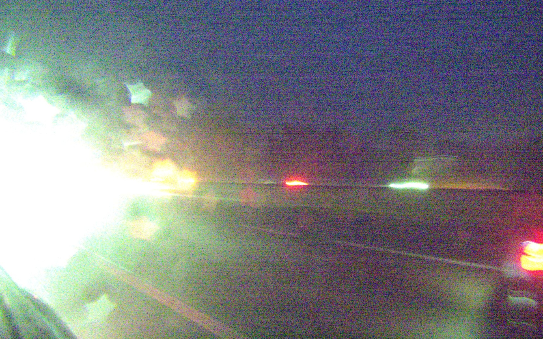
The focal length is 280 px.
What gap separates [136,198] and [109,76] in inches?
722

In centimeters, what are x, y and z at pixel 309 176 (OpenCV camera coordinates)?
(1058, 184, 7107)

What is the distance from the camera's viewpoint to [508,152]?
17674 mm

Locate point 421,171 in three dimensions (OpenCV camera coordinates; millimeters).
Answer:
(1724, 32, 3148)

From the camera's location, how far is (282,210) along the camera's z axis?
1096cm

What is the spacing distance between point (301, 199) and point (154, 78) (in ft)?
36.9

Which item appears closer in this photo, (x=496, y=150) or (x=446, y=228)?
(x=446, y=228)

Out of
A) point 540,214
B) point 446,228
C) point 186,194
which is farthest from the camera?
point 186,194

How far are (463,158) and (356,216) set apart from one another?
14302mm

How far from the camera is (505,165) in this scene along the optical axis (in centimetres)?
1780

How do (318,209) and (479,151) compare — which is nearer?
(318,209)

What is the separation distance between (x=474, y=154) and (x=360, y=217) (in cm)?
1405

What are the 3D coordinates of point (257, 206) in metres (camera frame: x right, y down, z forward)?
(-0.42, 1.60, 12.22)

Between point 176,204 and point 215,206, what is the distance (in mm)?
2622

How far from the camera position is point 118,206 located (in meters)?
13.5

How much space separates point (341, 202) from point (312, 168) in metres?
65.0

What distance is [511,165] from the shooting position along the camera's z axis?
692 inches

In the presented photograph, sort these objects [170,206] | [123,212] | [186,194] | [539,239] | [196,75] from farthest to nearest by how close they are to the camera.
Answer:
[186,194] > [170,206] > [123,212] > [539,239] > [196,75]

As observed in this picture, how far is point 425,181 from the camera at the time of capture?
2.76m

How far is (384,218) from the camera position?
9.65m

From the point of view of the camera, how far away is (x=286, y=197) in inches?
504

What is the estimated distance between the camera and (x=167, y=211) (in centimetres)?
1139

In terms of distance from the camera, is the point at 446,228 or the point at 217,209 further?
the point at 217,209
